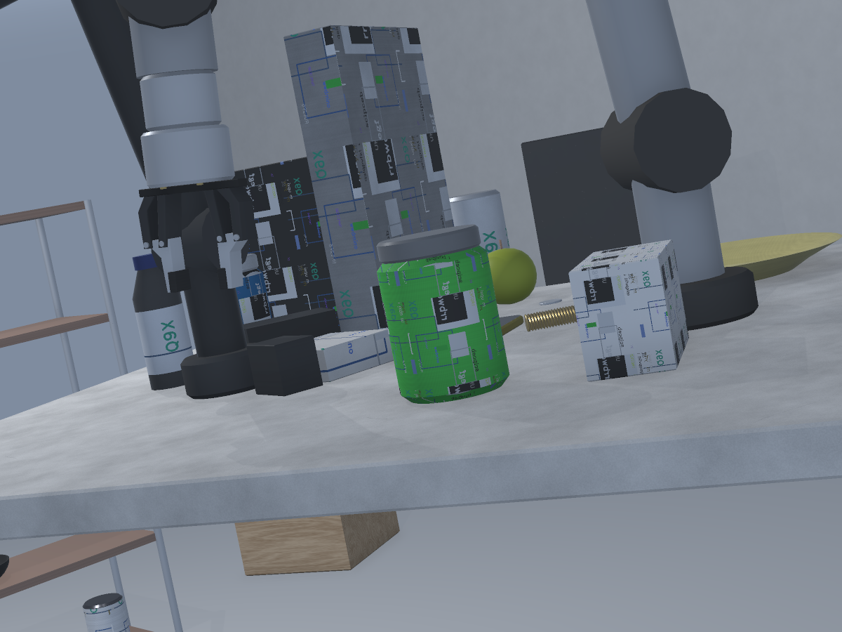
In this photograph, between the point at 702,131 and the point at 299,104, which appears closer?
the point at 702,131

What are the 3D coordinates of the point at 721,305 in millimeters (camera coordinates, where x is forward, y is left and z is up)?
(1062, -233, 8)

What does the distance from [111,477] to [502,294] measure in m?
0.63

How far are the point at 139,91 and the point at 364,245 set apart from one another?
0.27 meters

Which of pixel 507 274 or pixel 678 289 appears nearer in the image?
pixel 678 289

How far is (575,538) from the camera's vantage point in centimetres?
351.7

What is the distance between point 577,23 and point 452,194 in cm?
88.0

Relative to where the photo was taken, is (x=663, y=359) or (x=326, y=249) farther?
(x=326, y=249)

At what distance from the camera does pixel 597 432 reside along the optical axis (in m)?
0.77

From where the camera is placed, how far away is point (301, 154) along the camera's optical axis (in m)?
5.70

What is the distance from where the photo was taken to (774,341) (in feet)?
3.11

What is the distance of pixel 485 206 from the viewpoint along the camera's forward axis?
1508 mm

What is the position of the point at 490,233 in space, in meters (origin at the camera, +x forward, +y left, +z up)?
(1.511, -0.077, 0.091)

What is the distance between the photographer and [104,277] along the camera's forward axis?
249.9 centimetres

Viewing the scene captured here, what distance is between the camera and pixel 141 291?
1.30 meters

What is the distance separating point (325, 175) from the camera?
130.6 cm

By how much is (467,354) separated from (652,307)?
131 mm
